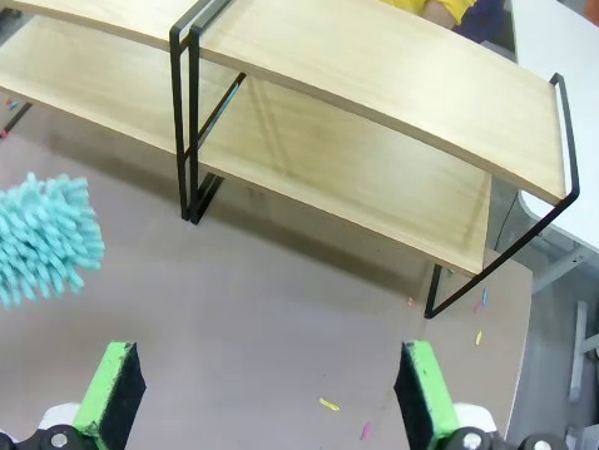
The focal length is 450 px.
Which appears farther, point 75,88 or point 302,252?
point 302,252

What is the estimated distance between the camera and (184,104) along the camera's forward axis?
1.688 feet

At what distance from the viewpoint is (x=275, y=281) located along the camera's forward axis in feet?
2.20

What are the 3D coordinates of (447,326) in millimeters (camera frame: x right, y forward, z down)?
(240, 689, 162)

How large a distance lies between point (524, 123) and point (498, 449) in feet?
1.43

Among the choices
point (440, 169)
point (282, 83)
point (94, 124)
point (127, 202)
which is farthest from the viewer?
point (127, 202)

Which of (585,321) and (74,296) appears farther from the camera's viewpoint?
(585,321)

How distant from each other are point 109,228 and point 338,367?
0.41 metres

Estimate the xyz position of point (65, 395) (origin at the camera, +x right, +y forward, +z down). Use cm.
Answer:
(-31.4, 52.6, 23.3)

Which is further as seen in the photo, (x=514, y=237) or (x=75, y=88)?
(x=514, y=237)

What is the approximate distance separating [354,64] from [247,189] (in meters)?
0.36

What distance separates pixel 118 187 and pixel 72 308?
0.706 ft

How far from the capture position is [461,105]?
42.8cm

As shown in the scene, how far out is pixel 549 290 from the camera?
5.934ft

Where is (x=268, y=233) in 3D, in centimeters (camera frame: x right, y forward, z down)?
(-4.8, 70.6, 1.4)

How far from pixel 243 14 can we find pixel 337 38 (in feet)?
0.33

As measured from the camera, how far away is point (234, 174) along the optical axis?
0.55 metres

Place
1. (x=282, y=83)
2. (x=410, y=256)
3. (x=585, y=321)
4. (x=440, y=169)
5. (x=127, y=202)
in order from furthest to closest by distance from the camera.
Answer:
(x=585, y=321), (x=410, y=256), (x=127, y=202), (x=440, y=169), (x=282, y=83)

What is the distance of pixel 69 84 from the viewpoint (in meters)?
0.58

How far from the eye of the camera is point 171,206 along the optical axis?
69.5 centimetres

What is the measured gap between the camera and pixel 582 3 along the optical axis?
8.801 ft

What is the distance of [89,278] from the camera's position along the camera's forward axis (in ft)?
2.01

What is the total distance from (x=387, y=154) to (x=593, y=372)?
1.76 metres
